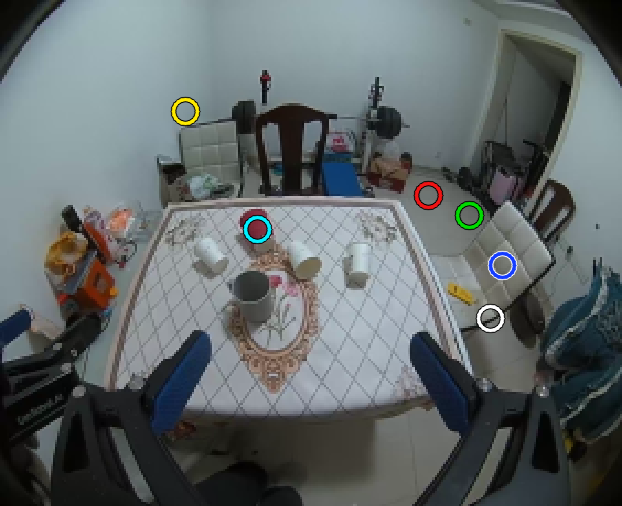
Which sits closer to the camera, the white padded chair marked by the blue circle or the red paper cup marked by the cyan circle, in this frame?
The red paper cup.
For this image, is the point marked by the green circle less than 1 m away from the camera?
Nope.
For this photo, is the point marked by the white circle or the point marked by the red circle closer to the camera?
The point marked by the white circle.
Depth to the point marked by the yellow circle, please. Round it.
1.3 m.
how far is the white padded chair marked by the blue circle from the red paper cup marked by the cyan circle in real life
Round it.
1.1 m.
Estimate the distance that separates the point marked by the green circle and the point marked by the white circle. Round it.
1.8 m.
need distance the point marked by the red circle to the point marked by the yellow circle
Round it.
2.4 m.
